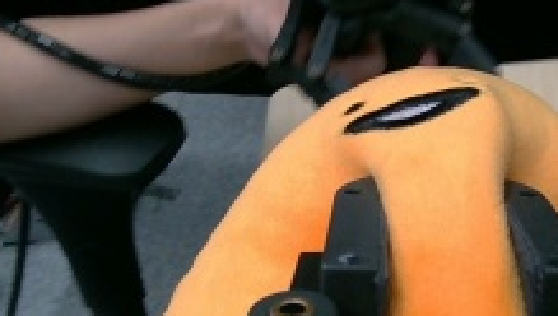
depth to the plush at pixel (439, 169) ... 3.7in
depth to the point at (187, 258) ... 52.4in
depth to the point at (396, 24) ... 13.3in
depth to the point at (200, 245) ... 53.3in
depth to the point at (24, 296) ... 53.3in
